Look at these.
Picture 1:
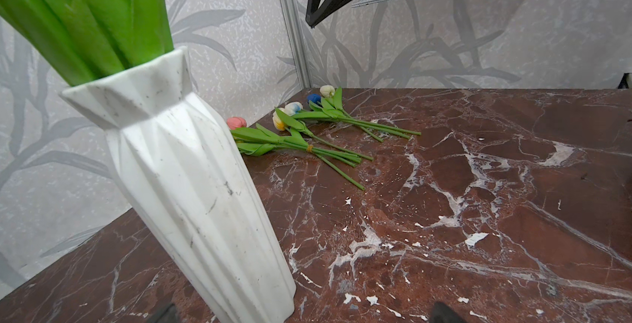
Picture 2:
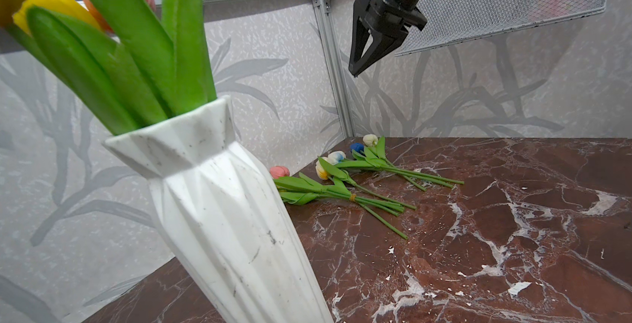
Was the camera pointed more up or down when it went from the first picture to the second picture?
up
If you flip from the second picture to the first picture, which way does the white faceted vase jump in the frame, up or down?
up
